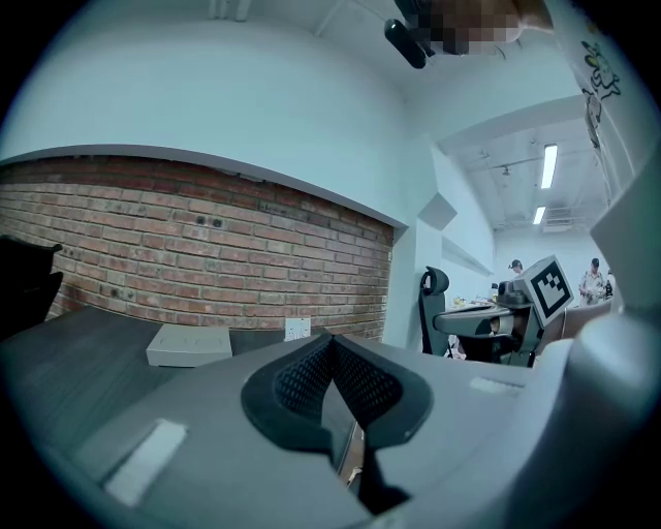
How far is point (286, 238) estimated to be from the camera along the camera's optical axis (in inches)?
27.49

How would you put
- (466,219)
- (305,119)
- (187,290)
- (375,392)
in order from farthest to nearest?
1. (466,219)
2. (305,119)
3. (187,290)
4. (375,392)

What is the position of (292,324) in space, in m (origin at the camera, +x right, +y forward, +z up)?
(-0.134, 0.499, -0.212)

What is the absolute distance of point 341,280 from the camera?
0.854 metres

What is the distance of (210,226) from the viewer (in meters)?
0.531

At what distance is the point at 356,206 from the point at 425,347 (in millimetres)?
835

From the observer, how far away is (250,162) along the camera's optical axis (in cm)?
48.2

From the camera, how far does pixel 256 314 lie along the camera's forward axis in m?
0.630

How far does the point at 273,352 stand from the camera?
0.259 feet

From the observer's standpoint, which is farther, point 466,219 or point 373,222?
point 466,219

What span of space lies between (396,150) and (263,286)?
3.944ft

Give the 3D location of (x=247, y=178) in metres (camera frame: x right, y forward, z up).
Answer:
(-0.375, 0.589, 0.372)

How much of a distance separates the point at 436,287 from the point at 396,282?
0.937ft

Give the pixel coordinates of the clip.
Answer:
(354, 472)

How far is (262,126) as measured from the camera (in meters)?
0.490

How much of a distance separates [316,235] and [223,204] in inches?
17.65

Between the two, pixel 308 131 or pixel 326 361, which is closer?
pixel 326 361

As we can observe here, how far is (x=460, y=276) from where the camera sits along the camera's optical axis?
6.208 ft
